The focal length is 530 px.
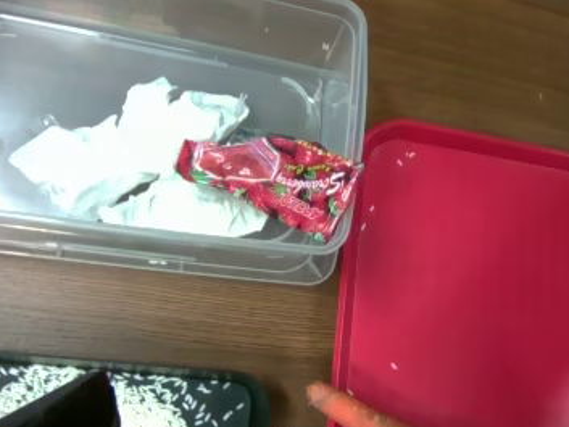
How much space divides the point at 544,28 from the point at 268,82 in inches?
11.89

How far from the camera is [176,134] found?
1.282 feet

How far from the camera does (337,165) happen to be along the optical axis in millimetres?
334

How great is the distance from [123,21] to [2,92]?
0.339ft

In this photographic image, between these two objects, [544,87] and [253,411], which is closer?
[253,411]

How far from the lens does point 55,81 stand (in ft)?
1.43

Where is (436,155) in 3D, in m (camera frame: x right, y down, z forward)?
(0.138, -0.053, 0.459)

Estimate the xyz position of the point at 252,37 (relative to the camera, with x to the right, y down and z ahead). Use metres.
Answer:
(-0.024, -0.141, 0.428)

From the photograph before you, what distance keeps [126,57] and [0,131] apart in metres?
0.11

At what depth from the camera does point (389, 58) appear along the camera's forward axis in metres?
0.48

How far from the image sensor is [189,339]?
15.89 inches

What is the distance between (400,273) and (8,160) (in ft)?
1.01

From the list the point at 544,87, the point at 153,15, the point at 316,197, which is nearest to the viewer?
the point at 316,197

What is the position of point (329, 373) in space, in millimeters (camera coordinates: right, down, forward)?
(36, 124, 407)

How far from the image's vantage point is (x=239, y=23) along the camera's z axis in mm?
412

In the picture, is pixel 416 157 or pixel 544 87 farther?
pixel 544 87

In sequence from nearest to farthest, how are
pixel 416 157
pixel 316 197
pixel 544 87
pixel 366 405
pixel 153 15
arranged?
pixel 316 197 → pixel 366 405 → pixel 153 15 → pixel 416 157 → pixel 544 87

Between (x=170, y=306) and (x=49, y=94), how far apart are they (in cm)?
18.8

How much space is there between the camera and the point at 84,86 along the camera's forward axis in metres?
0.44

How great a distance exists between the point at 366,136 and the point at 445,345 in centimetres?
19.0

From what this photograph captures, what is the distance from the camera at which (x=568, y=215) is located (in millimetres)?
461

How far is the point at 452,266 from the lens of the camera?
0.44m
